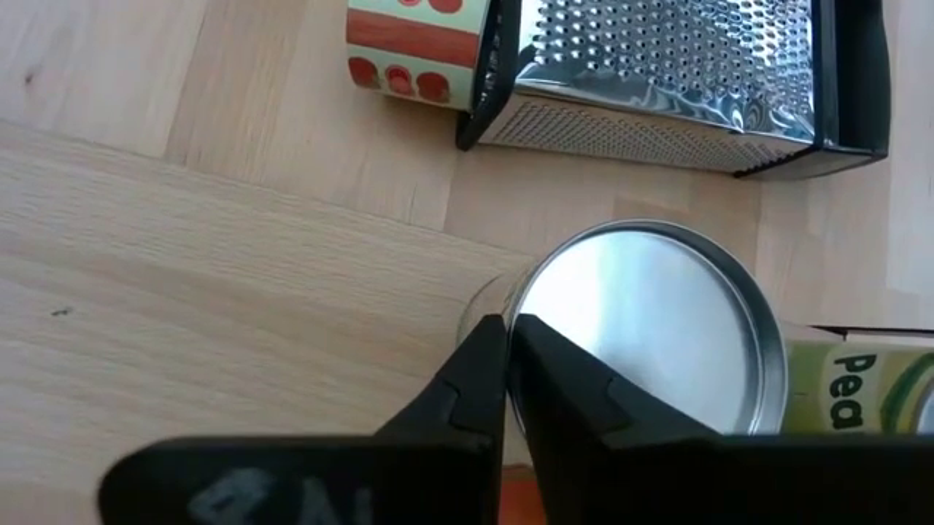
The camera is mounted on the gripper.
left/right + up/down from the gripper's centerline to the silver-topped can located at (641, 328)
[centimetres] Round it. 3 cm to the right; 0 cm up
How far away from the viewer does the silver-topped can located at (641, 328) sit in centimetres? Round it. ~11 cm
